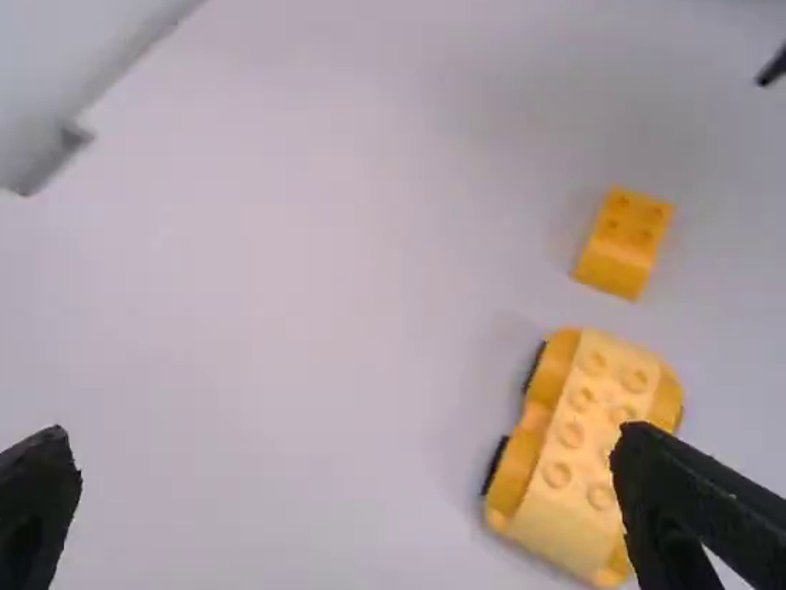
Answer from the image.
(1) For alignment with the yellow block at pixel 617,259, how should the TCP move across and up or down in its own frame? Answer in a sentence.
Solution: The sideways and vertical offset from the gripper's axis to the yellow block at pixel 617,259 is 13.4 centimetres right and 4.9 centimetres down.
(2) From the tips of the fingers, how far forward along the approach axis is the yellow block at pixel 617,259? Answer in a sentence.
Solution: The forward distance from the fingertips along the approach axis to the yellow block at pixel 617,259 is 17.3 centimetres.
